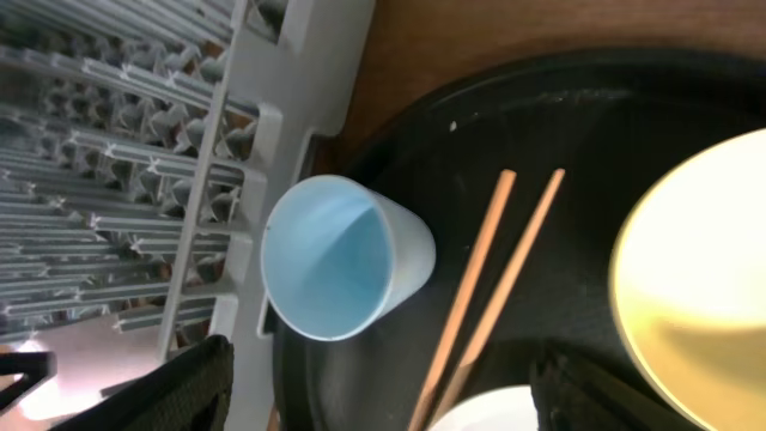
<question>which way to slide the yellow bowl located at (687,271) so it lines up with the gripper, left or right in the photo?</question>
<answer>Left</answer>
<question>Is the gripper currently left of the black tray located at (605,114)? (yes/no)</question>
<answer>Yes</answer>
